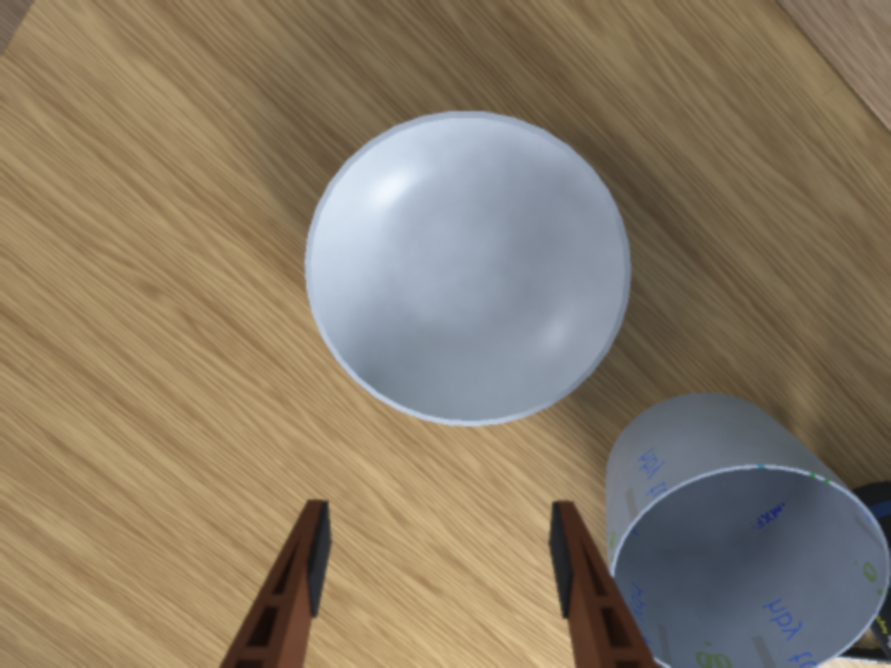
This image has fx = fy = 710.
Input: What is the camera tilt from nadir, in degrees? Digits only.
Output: 21
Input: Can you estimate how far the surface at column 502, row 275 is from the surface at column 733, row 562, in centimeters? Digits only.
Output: 21.2
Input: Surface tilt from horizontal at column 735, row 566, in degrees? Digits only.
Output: 83
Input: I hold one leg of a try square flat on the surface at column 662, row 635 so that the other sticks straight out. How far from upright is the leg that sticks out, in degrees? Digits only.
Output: 86
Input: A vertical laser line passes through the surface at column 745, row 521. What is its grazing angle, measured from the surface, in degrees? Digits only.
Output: 90
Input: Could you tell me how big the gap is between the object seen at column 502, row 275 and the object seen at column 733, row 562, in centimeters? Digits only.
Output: 4.4
